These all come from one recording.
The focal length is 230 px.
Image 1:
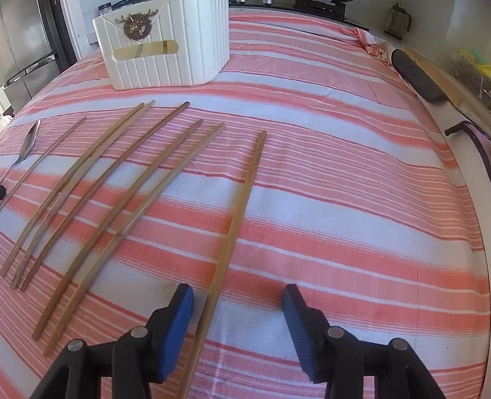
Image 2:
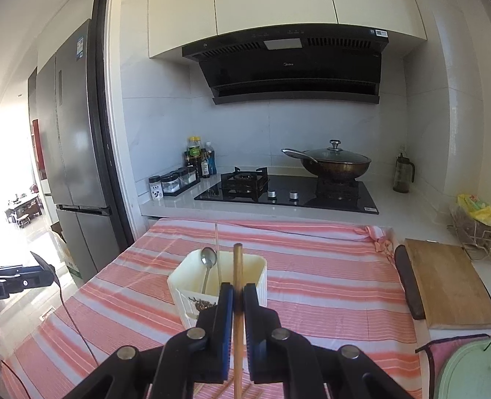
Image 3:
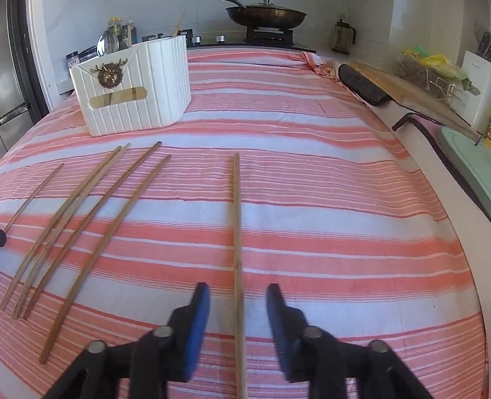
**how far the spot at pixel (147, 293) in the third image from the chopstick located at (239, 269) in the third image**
roughly 6.3 centimeters

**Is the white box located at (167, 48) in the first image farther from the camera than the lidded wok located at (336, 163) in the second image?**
nope

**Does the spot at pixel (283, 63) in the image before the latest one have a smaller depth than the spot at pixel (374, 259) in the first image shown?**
nope

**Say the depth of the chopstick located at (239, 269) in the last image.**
roughly 14.2 centimeters

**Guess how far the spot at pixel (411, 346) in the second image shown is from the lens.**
roughly 27.3 centimeters

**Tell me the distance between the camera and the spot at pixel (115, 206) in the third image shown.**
roughly 18.4 centimeters

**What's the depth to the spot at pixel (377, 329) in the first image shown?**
roughly 10.3 centimeters

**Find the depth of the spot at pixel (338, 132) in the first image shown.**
roughly 20.4 centimeters

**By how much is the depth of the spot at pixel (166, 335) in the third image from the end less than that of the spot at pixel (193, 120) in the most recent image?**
23.3 centimeters

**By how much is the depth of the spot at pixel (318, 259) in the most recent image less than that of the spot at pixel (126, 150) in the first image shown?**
3.0 centimeters

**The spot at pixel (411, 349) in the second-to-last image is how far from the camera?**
roughly 26.7 centimeters

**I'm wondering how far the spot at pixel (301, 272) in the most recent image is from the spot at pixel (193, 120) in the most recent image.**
roughly 25.1 centimeters

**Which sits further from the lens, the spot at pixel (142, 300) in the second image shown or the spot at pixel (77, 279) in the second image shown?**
the spot at pixel (77, 279) in the second image shown

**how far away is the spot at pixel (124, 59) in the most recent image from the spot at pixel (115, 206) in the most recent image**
roughly 18.8 centimeters

